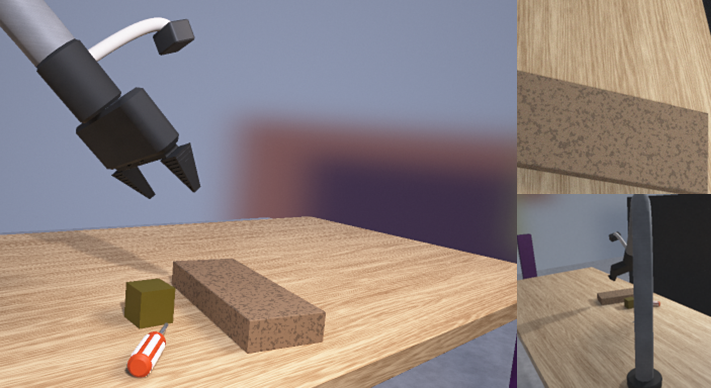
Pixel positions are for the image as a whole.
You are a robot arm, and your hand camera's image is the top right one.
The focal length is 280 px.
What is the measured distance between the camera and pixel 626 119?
0.920 feet

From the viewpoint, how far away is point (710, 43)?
388 millimetres

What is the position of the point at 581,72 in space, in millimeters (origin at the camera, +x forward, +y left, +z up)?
(325, 38, 29)

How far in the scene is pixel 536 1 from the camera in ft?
1.140

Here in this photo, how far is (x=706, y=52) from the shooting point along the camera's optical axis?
380mm

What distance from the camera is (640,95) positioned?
331mm

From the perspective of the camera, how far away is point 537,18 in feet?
1.111

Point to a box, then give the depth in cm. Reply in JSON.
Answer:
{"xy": [596, 135], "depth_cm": 26.7}

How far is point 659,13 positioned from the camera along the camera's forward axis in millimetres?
387

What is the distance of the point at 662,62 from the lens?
0.357 metres
